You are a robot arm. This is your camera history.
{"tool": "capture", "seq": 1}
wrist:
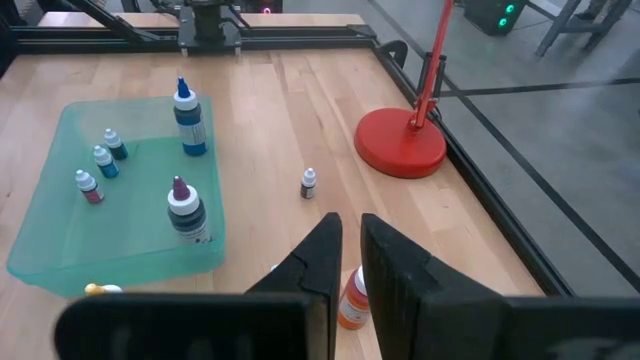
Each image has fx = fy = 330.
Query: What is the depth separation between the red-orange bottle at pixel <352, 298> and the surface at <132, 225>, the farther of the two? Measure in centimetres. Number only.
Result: 8.3
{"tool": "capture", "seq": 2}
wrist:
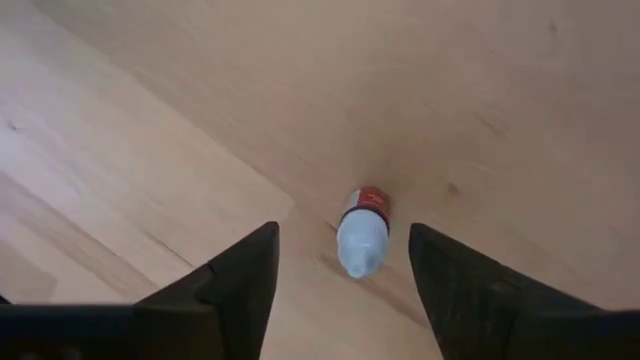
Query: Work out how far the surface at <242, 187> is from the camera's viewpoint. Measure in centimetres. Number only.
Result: 14.8
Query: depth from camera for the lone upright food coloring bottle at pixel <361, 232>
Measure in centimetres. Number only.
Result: 10.8
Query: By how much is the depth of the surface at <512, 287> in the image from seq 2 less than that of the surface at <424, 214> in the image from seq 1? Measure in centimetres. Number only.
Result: 38.8
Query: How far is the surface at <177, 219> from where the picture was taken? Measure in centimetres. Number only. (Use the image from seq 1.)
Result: 31.6
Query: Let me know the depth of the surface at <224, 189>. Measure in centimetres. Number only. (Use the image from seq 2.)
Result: 15.1
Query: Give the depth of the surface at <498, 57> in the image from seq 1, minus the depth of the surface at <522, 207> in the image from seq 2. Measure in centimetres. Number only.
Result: 292.9
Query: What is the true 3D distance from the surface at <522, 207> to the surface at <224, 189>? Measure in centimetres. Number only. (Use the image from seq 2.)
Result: 12.4
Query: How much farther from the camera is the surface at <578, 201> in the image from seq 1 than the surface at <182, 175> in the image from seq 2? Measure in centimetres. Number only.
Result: 171.8
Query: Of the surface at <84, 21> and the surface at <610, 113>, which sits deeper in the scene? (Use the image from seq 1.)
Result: surface at <610, 113>
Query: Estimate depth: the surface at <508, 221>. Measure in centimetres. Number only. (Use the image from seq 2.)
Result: 12.5
